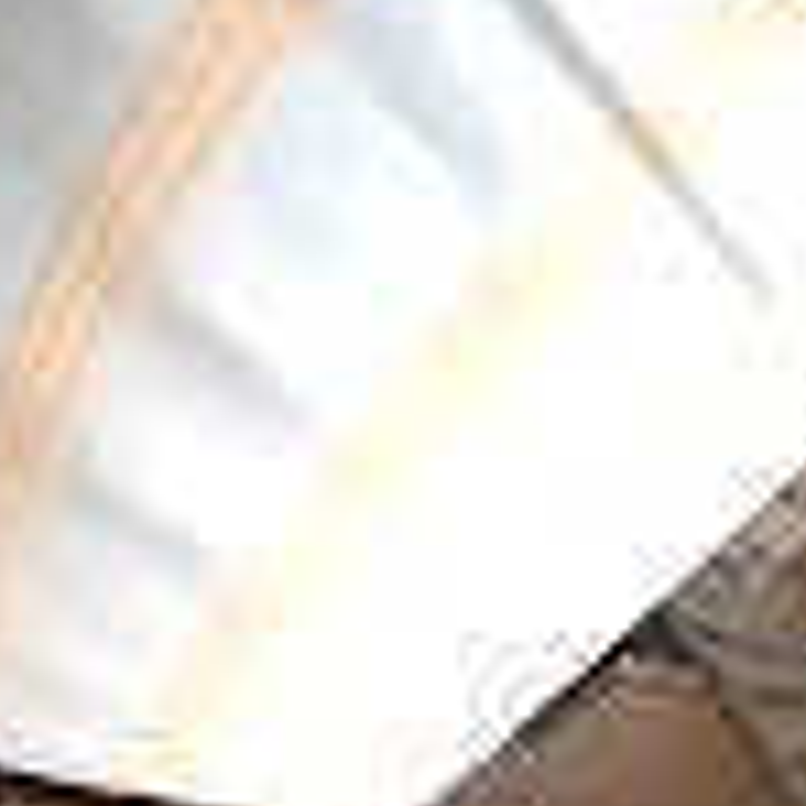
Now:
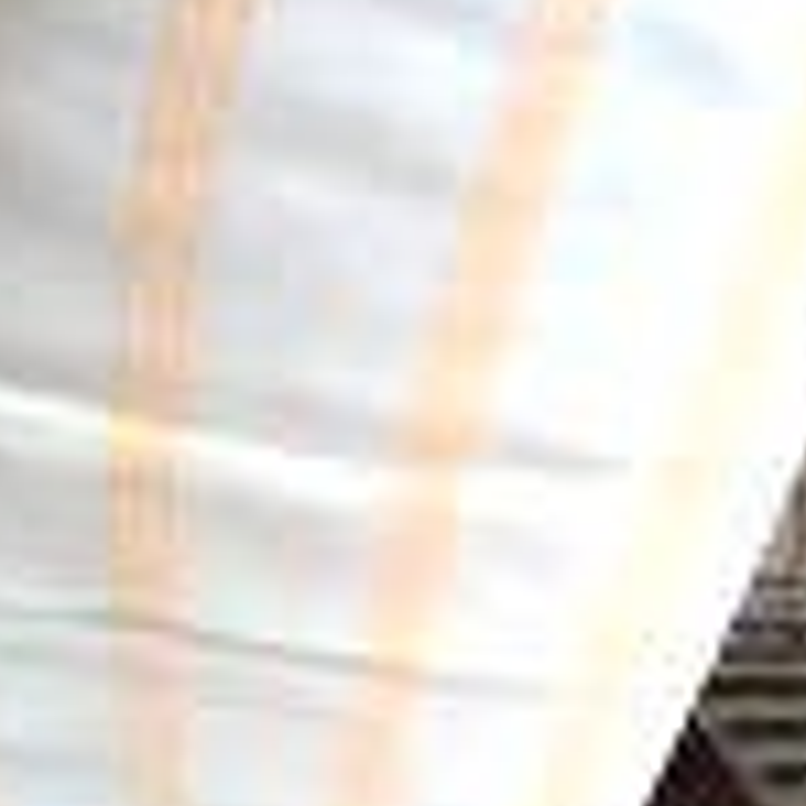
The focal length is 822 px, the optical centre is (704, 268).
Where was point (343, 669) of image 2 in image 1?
[595, 128]
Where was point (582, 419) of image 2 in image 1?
out of view
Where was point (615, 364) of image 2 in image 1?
out of view
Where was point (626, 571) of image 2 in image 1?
out of view
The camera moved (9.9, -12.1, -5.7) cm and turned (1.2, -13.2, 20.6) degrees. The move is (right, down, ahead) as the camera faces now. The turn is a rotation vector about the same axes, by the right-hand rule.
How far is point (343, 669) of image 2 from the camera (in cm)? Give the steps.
In image 1: (595, 128)
Lens distortion: too large to triangulate
Depth by eye ~ 19.0 cm
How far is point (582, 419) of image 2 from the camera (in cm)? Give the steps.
In image 1: out of view, so can't triangulate
Depth by eye ~ 19.0 cm
